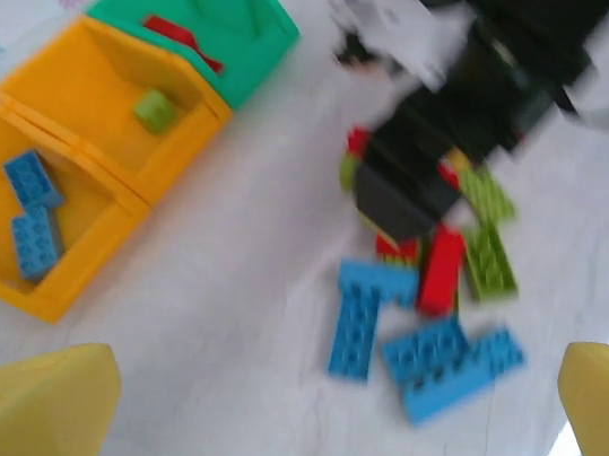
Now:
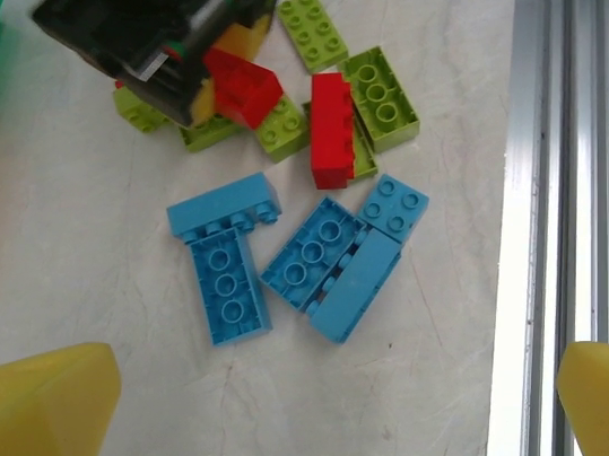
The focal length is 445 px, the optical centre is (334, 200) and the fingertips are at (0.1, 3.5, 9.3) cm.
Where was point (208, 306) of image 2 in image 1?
[336, 341]
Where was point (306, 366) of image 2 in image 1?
[377, 428]
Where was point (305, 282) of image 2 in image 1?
[410, 367]
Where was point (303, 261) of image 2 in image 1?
[416, 351]
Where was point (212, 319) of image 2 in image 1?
[335, 352]
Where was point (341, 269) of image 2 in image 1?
[442, 373]
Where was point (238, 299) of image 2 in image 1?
[358, 350]
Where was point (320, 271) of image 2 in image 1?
[423, 365]
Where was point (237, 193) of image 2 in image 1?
[395, 278]
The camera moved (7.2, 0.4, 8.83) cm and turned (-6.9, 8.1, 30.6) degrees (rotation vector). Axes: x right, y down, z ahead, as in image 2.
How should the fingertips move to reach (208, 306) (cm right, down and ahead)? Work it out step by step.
Match in image 1: (336, 341)
Lens distortion: small
With the camera's turn undone = (336, 341) rotated by (6.9, -8.1, -30.6) degrees = (332, 282)
Parallax in x = 332 − 208 = 124 px
Pixels from centre = 332 − 334 = -2 px
Depth = (focal length × move right − pixels from centre × move ahead) / parallax = (445 × 7.2 − (-2) × 8.83) / 124 = (3204 − (-17.66)) / 124 = 3221.66 / 124 = 26.0 cm
Right of the camera = (x − centre x) × depth / focal length = (208 − 334) × 26.0 / 445 = -7.4 cm
Down from the camera = (y − centre y) × depth / focal length = (306 − 200) × 26.0 / 445 = 6.2 cm
From the fingertips = (right, down, depth) − fingertips = (-7.4, 6.2, 26.0) − (0.1, 3.5, 9.3) = (-7.5, 2.7, 16.7) cm
Between the fingers? no
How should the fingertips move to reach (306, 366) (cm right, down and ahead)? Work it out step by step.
Match in image 1: (377, 428)
Lens distortion: small
With the camera's turn undone = (377, 428) rotated by (6.9, -8.1, -30.6) degrees = (406, 329)
Parallax in x = 406 − 306 = 100 px
Pixels from centre = 406 − 334 = 72 px
Depth = (focal length × move right − pixels from centre × move ahead) / parallax = (445 × 7.2 − 72 × 8.83) / 100 = (3204 − 635.76) / 100 = 2568.24 / 100 = 25.7 cm
Right of the camera = (x − centre x) × depth / focal length = (306 − 334) × 25.7 / 445 = -1.6 cm
Down from the camera = (y − centre y) × depth / focal length = (366 − 200) × 25.7 / 445 = 9.6 cm
From the fingertips = (right, down, depth) − fingertips = (-1.6, 9.6, 25.7) − (0.1, 3.5, 9.3) = (-1.7, 6.1, 16.4) cm
Between the fingers? no
